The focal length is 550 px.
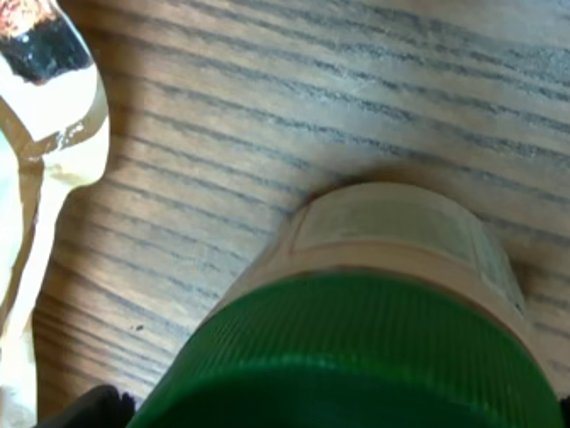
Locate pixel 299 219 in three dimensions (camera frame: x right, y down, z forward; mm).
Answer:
(4, 1, 135)

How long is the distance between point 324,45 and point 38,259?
0.287 feet

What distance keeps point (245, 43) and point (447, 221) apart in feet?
0.213

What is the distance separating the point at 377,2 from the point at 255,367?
9.3 cm

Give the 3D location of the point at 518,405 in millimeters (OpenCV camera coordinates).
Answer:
(29, 24, 66)

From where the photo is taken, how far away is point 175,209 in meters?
0.154

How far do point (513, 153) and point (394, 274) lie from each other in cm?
6.2

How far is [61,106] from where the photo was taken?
0.454ft

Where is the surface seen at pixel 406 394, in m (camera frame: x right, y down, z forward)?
(0.014, 0.021, 0.062)

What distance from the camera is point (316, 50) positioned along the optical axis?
0.133 m

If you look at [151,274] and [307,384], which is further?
[151,274]

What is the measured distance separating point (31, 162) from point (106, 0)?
44 millimetres

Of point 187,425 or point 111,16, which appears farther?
point 111,16

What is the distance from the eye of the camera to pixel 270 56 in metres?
0.136

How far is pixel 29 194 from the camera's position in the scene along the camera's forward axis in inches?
5.60

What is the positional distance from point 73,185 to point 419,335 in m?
0.105

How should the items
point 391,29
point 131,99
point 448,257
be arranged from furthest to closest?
1. point 131,99
2. point 391,29
3. point 448,257

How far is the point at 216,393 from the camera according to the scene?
67 mm

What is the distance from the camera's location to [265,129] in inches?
5.57

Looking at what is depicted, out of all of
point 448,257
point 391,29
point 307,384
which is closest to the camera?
point 307,384

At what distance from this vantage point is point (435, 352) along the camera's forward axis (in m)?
0.067

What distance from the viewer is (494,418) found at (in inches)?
2.38

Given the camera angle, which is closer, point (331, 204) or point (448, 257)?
point (448, 257)
